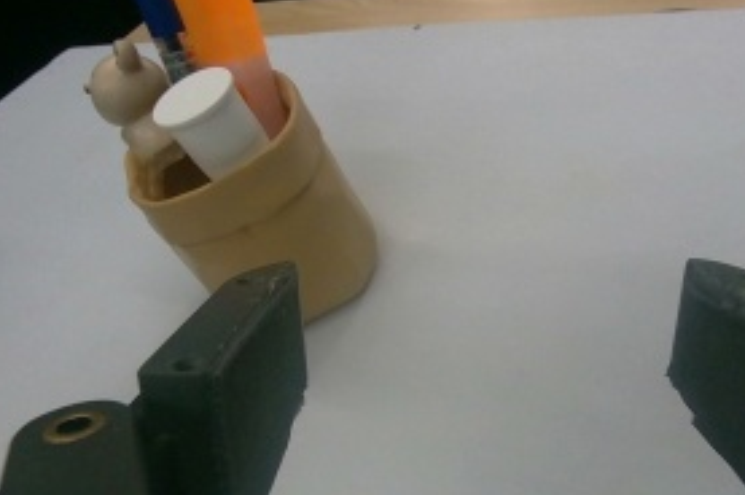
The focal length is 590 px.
Input: closest to cam between the white cylinder and the holder?
Output: white cylinder
Input: What's the actual width across the white cylinder? Report lengths in meters.
Output: 0.023
Input: depth of the orange marker
Report lengths in meters.
Output: 0.199
